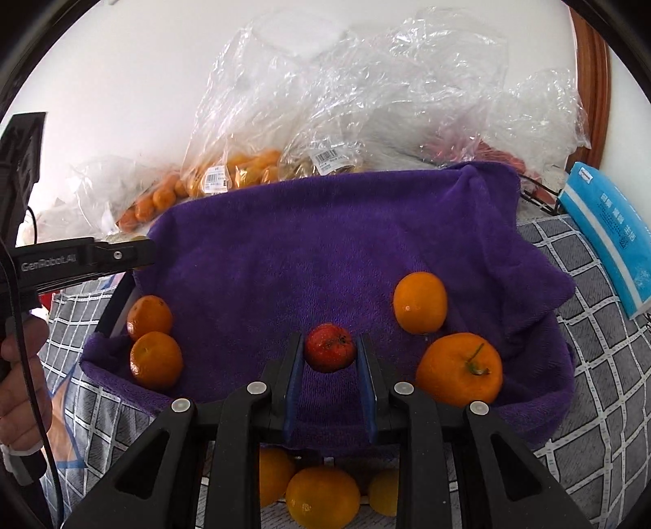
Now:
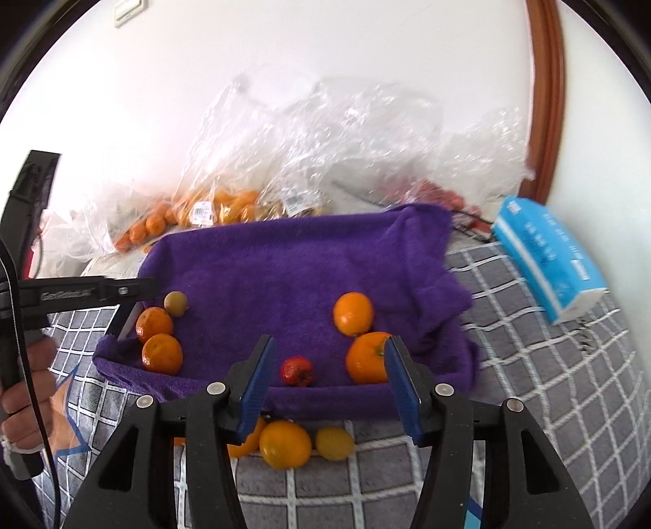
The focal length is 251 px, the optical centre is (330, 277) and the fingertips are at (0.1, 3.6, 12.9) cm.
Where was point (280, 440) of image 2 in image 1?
[316, 496]
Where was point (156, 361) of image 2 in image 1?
[147, 369]
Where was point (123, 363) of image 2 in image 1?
[111, 370]
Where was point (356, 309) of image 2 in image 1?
[425, 295]
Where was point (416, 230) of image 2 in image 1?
[486, 193]
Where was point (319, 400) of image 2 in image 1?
[372, 432]
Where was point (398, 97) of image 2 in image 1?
[453, 30]
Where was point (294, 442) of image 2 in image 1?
[336, 498]
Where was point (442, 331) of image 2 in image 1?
[538, 328]
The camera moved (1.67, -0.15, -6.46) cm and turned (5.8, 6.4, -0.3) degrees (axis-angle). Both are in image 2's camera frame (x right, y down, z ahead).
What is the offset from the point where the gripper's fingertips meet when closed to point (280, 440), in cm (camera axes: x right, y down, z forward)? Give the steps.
Match in image 1: (316, 496)
Lens distortion: too large to triangulate
Estimated depth ~ 12.7 cm
Right of the camera ~ -3.0 cm
Down from the camera ~ 9.9 cm
From the fingertips = (right, down, depth) - fingertips = (-3.0, 9.9, 12.7) - (0.1, 3.6, 12.9) = (-3.1, 6.3, -0.2) cm
Is that point where the fingertips would close? no
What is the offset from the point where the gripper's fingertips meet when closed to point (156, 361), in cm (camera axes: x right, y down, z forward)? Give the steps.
Match in image 1: (147, 369)
Lens distortion: large, but it mostly cancels out here
With the camera's turn undone = (147, 369) rotated by (-5.8, -6.4, 0.3) degrees = (89, 409)
Parallax in x = 89 - 156 = -67 px
Pixels from centre = 89 - 330 = -241 px
Depth = (focal length * move right - pixels from centre * move ahead) / parallax = (251 * 1.67 - (-241) * (-6.46)) / (-67) = (419.17 - 1556.86) / (-67) = -1137.69 / (-67) = 17.0 cm
Right of the camera ~ -15.0 cm
Down from the camera ~ 7.2 cm
From the fingertips = (right, down, depth) - fingertips = (-15.0, 7.2, 17.0) - (0.1, 3.6, 12.9) = (-15.1, 3.6, 4.1) cm
Is that point where the fingertips would close? no
